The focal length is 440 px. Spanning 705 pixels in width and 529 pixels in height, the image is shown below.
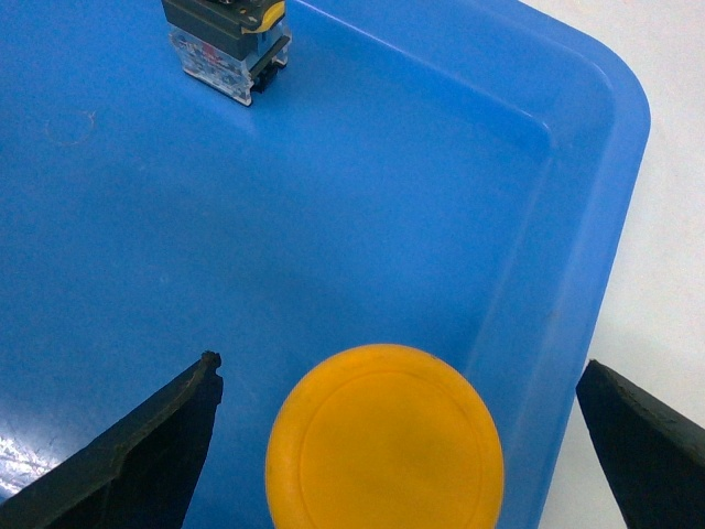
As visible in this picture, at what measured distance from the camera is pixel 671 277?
0.575 ft

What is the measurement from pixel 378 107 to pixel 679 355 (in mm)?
151

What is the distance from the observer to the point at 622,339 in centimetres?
16.3

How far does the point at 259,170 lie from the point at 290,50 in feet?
0.202

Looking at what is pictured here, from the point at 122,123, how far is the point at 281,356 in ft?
0.353

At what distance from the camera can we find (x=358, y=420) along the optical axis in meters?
0.072

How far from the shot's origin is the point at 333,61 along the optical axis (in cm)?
18.9

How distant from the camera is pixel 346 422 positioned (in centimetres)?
7.2

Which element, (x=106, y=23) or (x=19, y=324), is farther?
(x=106, y=23)

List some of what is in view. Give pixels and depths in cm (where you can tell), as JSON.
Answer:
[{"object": "black-and-clear switch block", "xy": [225, 45]}, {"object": "yellow cap", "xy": [386, 441], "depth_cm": 7.1}]

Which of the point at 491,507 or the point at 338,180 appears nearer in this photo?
the point at 491,507

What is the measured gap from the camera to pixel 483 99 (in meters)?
0.192

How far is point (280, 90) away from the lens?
7.08 inches

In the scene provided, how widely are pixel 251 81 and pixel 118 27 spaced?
7.0 centimetres

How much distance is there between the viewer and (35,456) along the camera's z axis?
0.411ft

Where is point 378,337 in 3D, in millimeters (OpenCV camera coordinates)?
(7, 20, 150)

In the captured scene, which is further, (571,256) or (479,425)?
(571,256)

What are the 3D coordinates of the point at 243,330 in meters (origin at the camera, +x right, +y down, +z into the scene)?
(-0.037, 0.017, 0.145)
